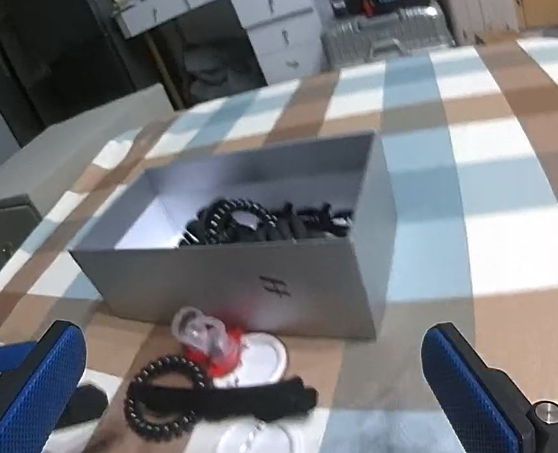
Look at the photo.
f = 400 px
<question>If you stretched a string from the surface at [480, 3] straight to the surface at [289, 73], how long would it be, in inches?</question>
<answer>About 35.6 in, straight-line.</answer>
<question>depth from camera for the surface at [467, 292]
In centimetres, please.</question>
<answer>Its depth is about 19.0 cm.</answer>
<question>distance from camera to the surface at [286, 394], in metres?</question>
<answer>Around 0.159 m.</answer>
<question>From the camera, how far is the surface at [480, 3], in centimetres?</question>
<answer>125.9 cm from the camera.</answer>
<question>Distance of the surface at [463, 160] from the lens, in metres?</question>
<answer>0.279 m.</answer>
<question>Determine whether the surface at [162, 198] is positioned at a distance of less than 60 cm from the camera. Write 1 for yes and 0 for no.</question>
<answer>1</answer>
